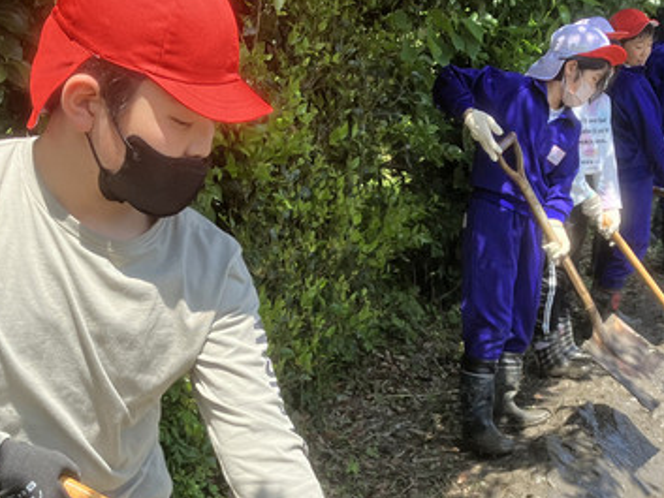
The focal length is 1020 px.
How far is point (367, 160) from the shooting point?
524 centimetres

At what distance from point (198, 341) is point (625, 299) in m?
6.43

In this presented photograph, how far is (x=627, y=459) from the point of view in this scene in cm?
554

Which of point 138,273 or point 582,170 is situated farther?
point 582,170

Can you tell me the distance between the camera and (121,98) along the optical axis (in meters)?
1.86

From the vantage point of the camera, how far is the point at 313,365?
5.05 m

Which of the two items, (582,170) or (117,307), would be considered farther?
(582,170)

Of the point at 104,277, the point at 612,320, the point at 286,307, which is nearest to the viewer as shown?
the point at 104,277

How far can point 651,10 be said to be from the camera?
8.50 meters

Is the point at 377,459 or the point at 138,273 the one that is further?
the point at 377,459

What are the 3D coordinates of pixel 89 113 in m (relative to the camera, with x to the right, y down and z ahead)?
(-0.43, -0.24, 1.87)

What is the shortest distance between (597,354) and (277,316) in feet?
7.23

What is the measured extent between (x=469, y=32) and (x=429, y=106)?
48cm

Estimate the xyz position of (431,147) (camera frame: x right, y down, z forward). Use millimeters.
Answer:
(564, -567, 5863)

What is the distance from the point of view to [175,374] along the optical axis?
78.8 inches

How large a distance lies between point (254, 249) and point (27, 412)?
7.96ft

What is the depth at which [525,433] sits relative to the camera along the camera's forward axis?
17.9ft

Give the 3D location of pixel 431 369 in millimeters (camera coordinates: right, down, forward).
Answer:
(615, 744, 6271)

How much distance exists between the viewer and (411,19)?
5191mm

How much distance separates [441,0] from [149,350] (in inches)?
149

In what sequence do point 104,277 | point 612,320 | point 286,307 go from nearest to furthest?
point 104,277, point 286,307, point 612,320

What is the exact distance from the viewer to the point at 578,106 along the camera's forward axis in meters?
5.25

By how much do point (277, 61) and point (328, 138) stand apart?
544mm
